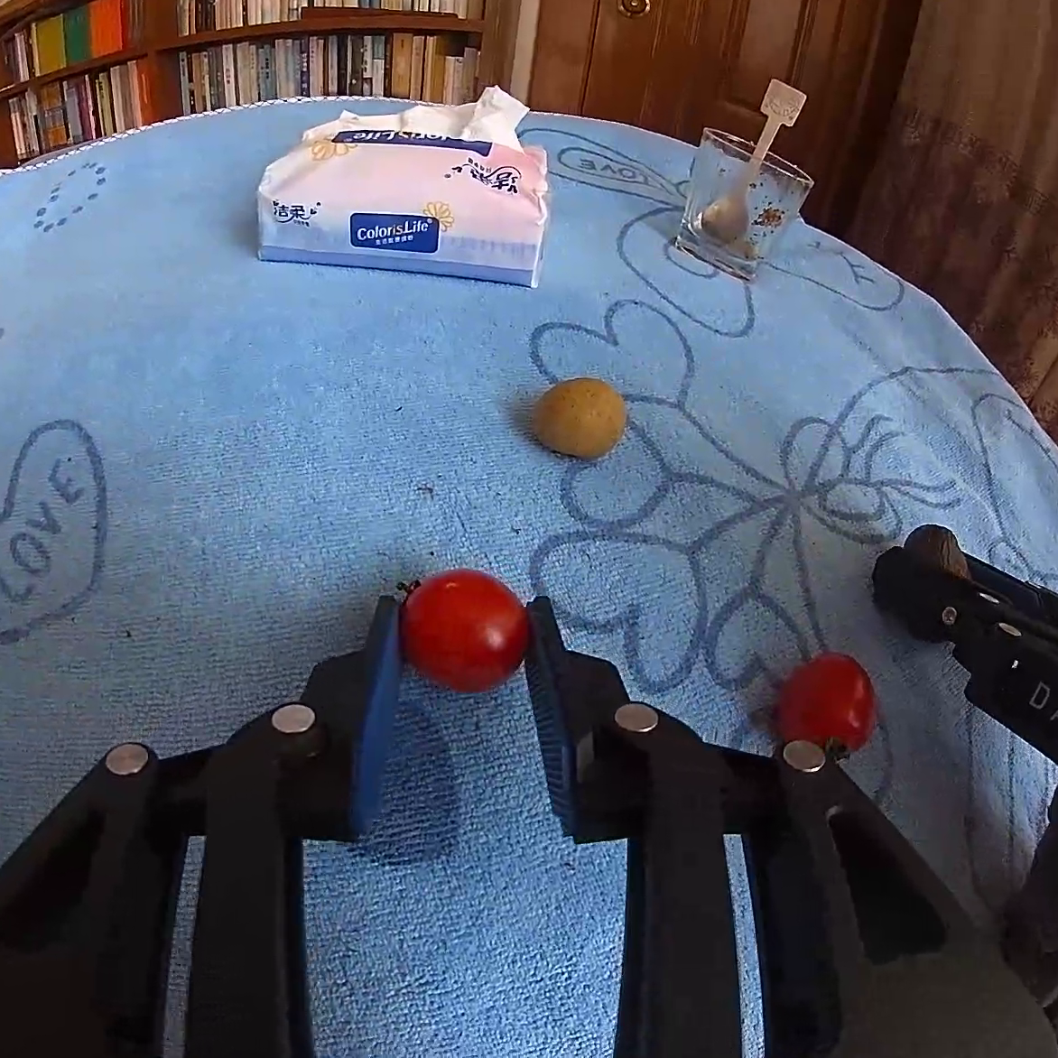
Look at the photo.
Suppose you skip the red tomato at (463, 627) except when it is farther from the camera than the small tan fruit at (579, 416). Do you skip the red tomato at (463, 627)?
yes
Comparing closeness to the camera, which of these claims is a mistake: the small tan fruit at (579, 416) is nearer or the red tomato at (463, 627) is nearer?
the small tan fruit is nearer
